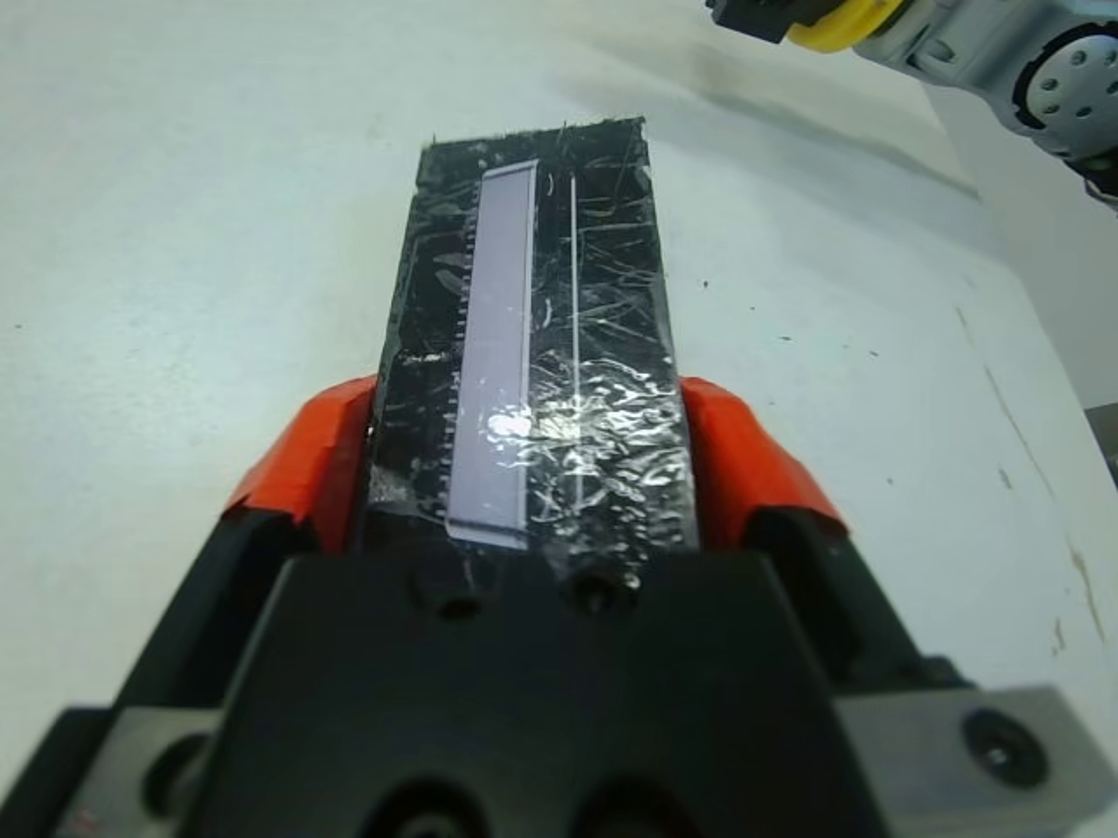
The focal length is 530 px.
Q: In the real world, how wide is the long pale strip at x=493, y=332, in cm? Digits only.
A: 1.4
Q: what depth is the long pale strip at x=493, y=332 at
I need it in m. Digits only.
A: 0.113
